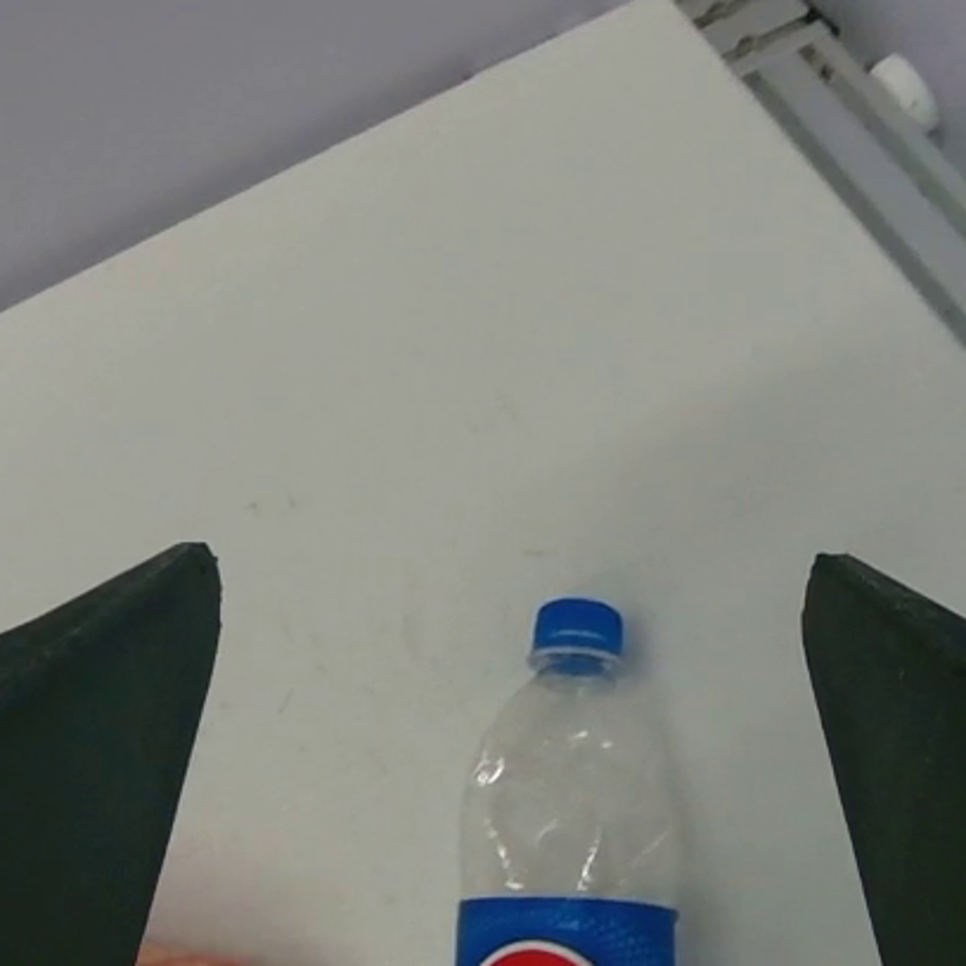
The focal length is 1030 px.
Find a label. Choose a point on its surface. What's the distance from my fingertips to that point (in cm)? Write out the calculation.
Where the fingertips would meet: pixel (509, 568), depth ≈ 14.9 cm
Label: pixel (555, 952), depth ≈ 27.6 cm
Forward = object depth - fingertip depth = 27.6 - 14.9 = 12.7 cm
Right of the fingertips ≈ 1.0 cm
Down from the fingertips ≈ 12.0 cm
Straight-line distance = sqrt(forward^2 + right^2 + down^2) = sqrt(12.7^2 + 1.0^2 + 12.0^2) = 17.5 cm
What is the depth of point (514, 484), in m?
0.400
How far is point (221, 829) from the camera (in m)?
0.361
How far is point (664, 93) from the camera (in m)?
0.478
